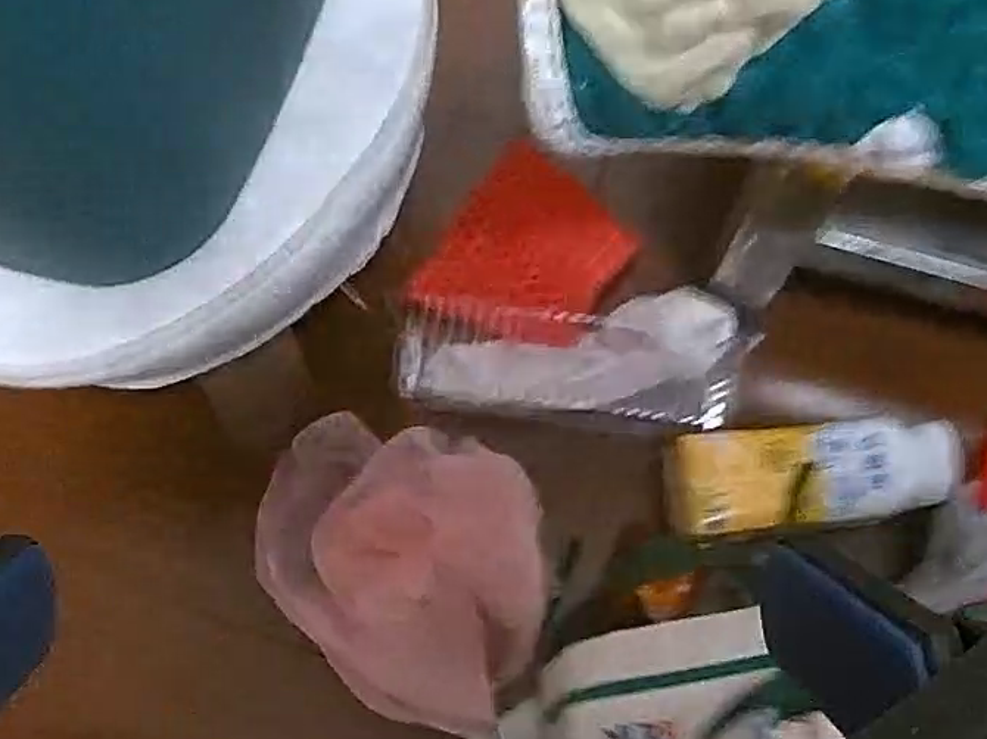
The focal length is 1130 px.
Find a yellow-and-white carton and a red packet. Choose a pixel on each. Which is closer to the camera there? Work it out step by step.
Yellow-and-white carton: at (821, 473), depth: about 47.8 cm
Red packet: at (526, 237), depth: about 58.2 cm
Depths: 47.8 < 58.2
Closer: yellow-and-white carton
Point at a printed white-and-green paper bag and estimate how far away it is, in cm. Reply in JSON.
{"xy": [659, 730], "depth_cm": 44.7}
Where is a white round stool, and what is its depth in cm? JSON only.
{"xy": [230, 301], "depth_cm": 41.4}
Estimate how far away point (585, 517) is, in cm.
54.4
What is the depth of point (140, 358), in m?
0.40
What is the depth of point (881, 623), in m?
0.10
